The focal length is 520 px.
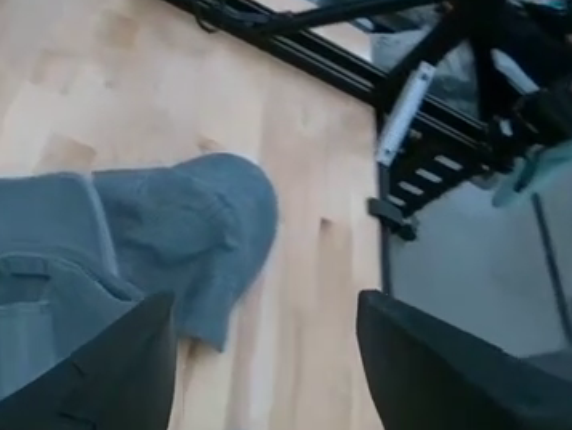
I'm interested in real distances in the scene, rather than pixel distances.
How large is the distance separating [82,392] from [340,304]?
1.842ft

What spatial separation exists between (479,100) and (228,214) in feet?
3.659

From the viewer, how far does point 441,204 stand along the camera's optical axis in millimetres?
2390

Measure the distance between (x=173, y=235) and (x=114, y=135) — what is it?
5.60 inches

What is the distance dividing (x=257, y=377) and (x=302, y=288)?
0.405 feet

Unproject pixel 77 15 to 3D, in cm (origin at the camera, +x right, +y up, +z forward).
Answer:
(-25.2, 24.3, 59.9)

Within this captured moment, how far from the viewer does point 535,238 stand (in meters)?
2.695

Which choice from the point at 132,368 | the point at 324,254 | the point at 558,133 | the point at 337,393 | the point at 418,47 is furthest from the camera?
the point at 558,133

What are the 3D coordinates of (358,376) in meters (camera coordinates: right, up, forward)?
(0.075, -0.174, 0.575)

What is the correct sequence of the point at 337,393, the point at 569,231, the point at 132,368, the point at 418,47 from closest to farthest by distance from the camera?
the point at 132,368
the point at 337,393
the point at 418,47
the point at 569,231

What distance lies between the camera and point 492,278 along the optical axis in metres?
2.346

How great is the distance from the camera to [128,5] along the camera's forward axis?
65.5 cm

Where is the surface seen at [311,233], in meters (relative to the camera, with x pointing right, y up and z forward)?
(0.028, -0.022, 0.640)

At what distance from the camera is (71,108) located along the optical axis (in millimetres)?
532

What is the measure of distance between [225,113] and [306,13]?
0.195 metres

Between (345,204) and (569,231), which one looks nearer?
(345,204)

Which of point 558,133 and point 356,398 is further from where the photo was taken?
point 558,133

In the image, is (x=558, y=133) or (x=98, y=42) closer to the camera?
(x=98, y=42)

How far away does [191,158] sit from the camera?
59.1cm

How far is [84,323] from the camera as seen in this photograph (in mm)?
393

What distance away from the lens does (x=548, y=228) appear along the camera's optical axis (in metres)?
2.804

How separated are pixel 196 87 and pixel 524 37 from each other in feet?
3.602

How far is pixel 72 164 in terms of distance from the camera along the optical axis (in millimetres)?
502
